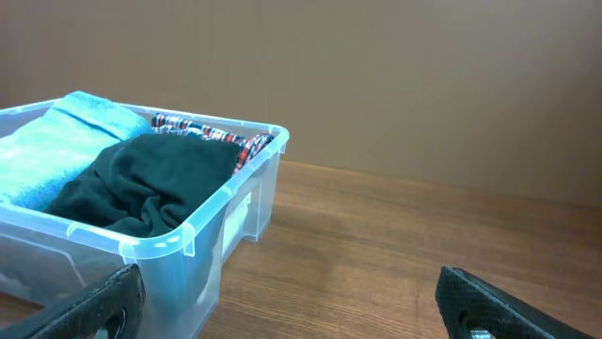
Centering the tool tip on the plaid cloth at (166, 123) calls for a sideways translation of one hundred ninety-one millimetres to the left.
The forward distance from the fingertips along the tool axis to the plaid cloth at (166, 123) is three hundred forty-seven millimetres.
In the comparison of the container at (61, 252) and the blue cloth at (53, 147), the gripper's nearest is the container.
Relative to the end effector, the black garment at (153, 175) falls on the left.
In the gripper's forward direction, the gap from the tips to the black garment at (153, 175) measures one hundred sixty-nine millimetres.
